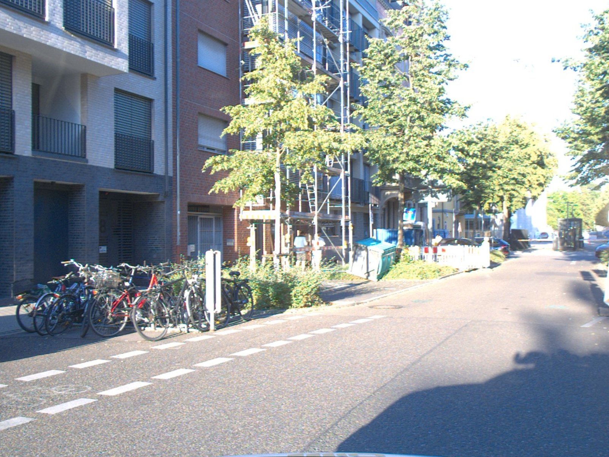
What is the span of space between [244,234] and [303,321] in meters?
12.7

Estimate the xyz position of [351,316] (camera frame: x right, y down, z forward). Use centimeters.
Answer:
(94, 166, 1224)

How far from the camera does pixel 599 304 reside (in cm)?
1411

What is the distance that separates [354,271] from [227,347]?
13.9 meters

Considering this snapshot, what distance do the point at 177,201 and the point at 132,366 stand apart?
12686 millimetres

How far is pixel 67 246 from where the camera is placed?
1665cm

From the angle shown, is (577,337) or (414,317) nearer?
(577,337)

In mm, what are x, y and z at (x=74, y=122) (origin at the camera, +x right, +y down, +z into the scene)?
(-6283, -2751, 16776)

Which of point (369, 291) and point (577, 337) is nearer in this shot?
point (577, 337)

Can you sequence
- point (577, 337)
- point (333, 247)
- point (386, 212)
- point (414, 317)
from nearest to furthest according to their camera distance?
1. point (577, 337)
2. point (414, 317)
3. point (333, 247)
4. point (386, 212)

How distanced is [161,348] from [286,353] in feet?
6.57

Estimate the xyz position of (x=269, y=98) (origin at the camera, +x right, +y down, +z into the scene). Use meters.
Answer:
(-0.81, -2.88, 14.29)

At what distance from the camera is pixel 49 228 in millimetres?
16119

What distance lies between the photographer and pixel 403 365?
23.5ft

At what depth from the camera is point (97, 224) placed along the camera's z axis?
55.2 ft

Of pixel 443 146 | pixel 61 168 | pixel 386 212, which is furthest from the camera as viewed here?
pixel 386 212

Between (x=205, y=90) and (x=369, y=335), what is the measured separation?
14.3 metres

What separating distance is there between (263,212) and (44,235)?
9.22 m

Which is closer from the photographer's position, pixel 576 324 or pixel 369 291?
pixel 576 324

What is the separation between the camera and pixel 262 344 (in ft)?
29.3

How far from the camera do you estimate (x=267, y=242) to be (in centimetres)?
2576

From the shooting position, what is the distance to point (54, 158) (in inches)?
611

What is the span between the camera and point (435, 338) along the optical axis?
29.8 feet
